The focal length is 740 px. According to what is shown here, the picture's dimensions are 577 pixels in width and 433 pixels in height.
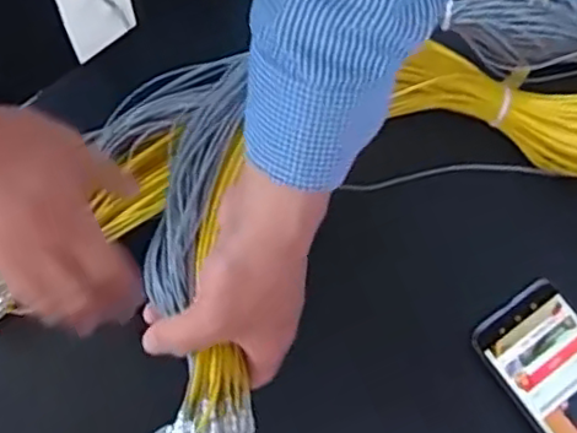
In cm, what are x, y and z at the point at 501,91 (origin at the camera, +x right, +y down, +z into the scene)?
(16.5, -9.8, 56.8)

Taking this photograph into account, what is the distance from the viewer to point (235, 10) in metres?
0.897

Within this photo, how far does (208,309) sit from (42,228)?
0.122 m

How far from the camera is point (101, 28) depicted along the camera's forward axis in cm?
131.3

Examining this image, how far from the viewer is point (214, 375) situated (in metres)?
0.439

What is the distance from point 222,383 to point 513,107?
304mm

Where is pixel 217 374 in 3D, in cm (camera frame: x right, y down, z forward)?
(-4.0, 8.8, 44.0)

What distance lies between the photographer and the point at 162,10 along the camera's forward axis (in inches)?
36.67

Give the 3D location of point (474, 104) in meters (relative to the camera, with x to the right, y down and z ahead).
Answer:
(0.144, -0.087, 0.566)

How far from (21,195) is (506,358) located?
35.0 centimetres

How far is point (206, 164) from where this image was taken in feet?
1.604

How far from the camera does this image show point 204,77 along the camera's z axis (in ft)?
1.765

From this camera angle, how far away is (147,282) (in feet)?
1.562

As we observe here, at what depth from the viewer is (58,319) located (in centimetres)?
49.9

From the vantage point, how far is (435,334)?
1.843 feet

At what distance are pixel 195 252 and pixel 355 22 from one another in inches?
7.71
